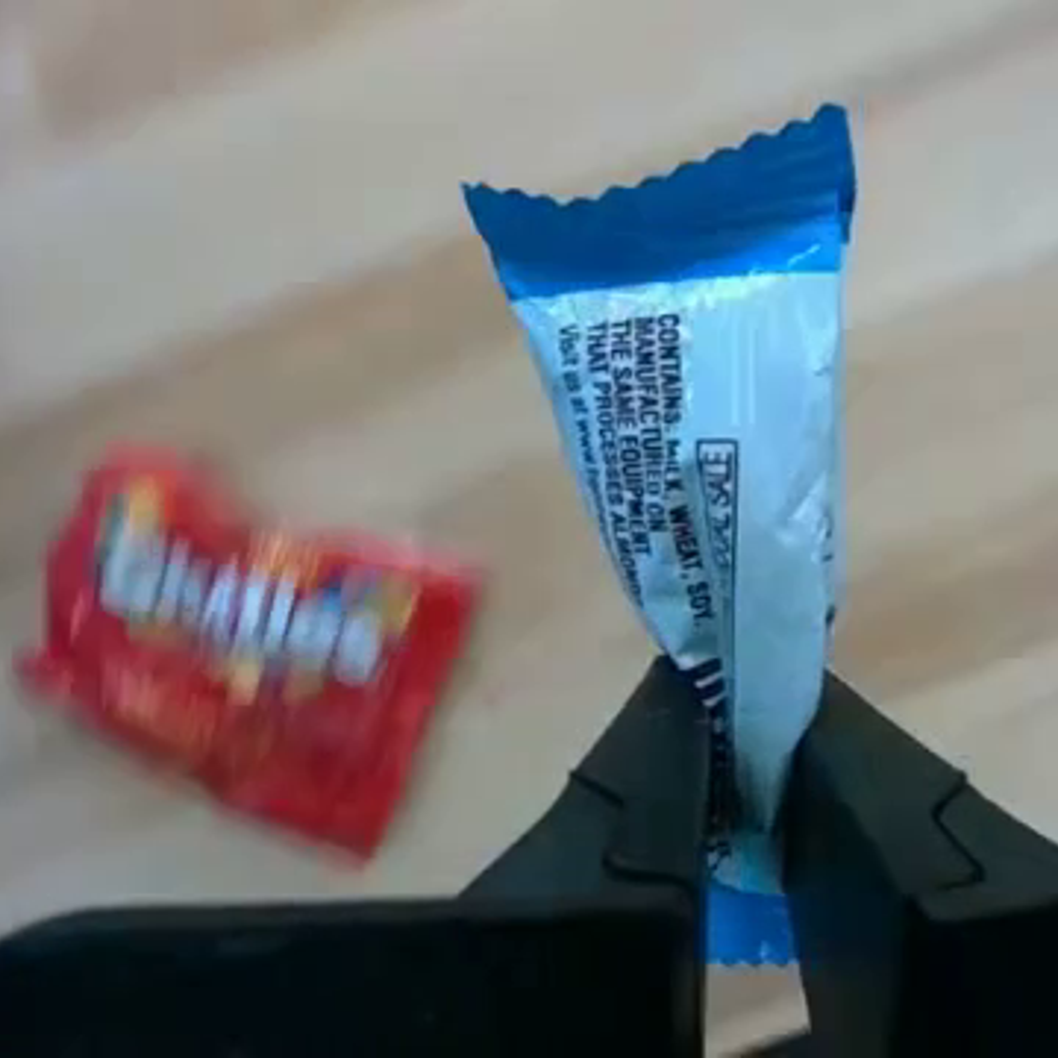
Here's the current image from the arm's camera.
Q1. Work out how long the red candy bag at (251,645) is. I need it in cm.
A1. It's about 8.0 cm long.

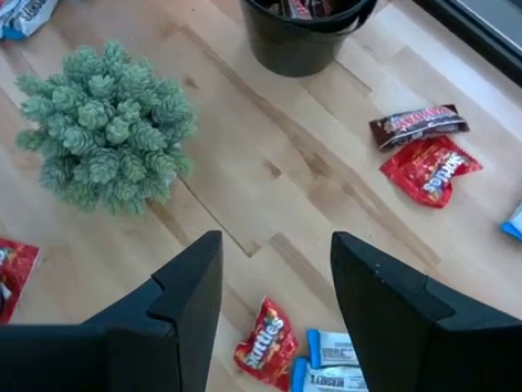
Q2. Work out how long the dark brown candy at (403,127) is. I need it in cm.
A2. It's about 9.0 cm long.

